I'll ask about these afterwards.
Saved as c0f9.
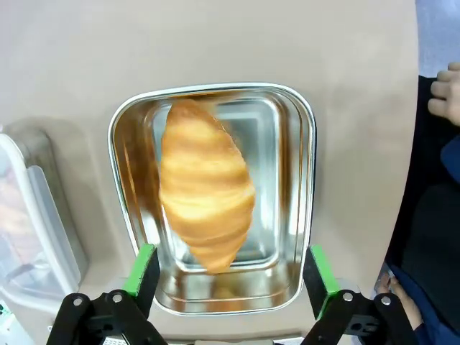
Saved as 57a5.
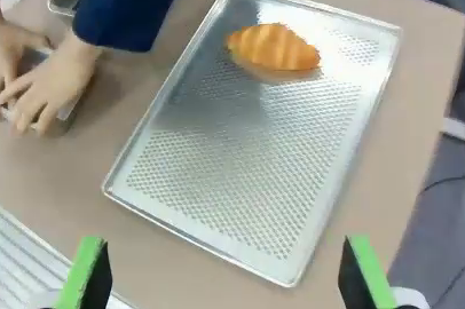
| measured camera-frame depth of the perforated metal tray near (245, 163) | 560 mm. |
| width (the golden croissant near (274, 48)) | 72 mm. |
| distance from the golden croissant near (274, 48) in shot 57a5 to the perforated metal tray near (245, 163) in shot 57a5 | 166 mm. |
